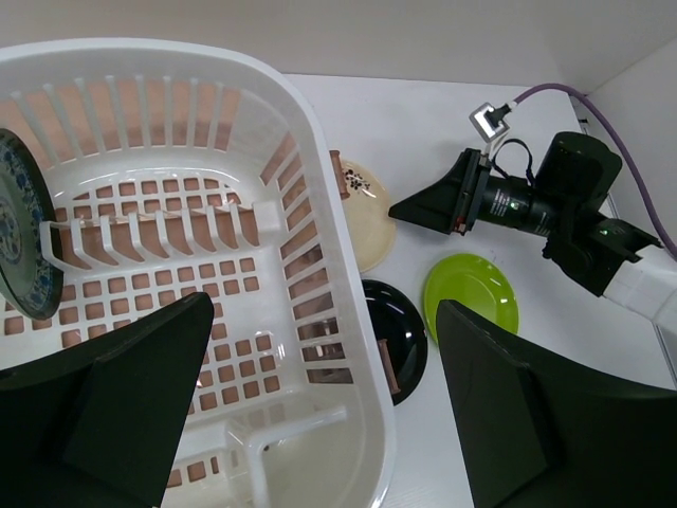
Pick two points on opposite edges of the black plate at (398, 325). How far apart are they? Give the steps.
Real size ≈ 12.6 cm
Opposite edges: (387, 284), (415, 388)
Size in pixels = sqrt((415 - 387)^2 + (388 - 284)^2) = 108 px
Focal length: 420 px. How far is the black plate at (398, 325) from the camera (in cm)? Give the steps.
Depth = focal length * real size / size in pixels = 420 * 12.6 / 108 = 49.0 cm
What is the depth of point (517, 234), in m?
0.633
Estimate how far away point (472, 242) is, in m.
0.597
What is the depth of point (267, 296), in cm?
46.0
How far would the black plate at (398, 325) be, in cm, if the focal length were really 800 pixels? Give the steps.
Depth = focal length * real size / size in pixels = 800 * 12.6 / 108 = 93.3 cm
